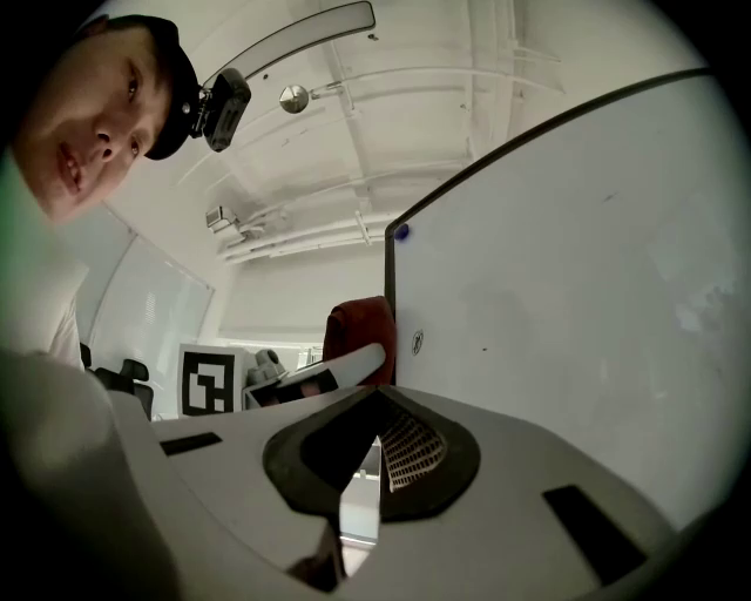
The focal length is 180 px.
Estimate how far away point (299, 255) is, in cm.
204.8
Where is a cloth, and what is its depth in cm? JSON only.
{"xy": [357, 329], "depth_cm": 18.4}
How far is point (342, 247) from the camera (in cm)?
195.1
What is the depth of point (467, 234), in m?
0.177
